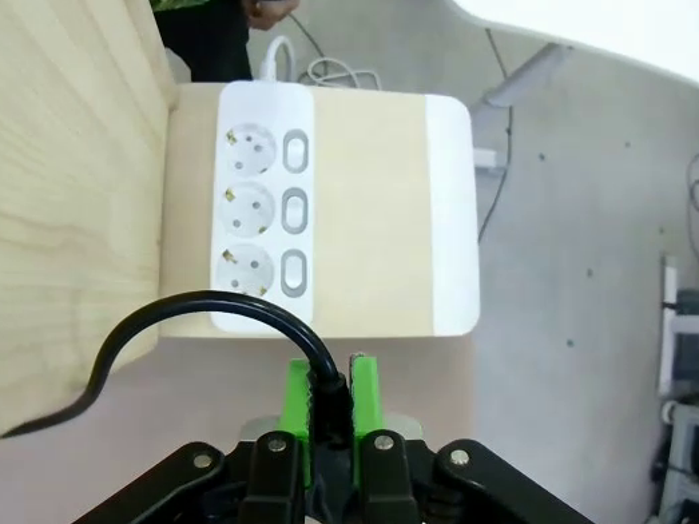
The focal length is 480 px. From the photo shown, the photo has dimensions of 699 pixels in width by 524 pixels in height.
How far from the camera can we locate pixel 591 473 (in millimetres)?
1450

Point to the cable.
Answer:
[231,301]

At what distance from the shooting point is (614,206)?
155.7 centimetres

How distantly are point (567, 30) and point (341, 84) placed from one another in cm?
93.9

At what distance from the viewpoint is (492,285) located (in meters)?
1.436

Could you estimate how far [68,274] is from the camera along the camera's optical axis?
0.165 metres

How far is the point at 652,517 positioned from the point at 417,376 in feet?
5.882

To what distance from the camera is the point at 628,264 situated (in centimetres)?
154.8

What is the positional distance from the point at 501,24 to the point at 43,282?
535 millimetres

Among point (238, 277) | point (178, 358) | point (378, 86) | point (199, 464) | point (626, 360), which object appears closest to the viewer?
point (199, 464)

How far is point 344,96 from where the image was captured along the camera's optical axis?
0.381m

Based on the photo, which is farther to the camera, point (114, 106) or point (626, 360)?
point (626, 360)

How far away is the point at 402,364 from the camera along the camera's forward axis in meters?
0.423

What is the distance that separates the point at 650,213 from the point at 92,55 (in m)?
1.896

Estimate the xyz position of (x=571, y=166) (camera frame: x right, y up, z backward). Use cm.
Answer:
(76.6, 32.5, -153.2)

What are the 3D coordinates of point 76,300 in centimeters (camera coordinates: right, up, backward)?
(-11.0, -1.6, -17.4)

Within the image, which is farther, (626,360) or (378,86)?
(626,360)

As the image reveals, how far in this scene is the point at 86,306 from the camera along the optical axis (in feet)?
0.603
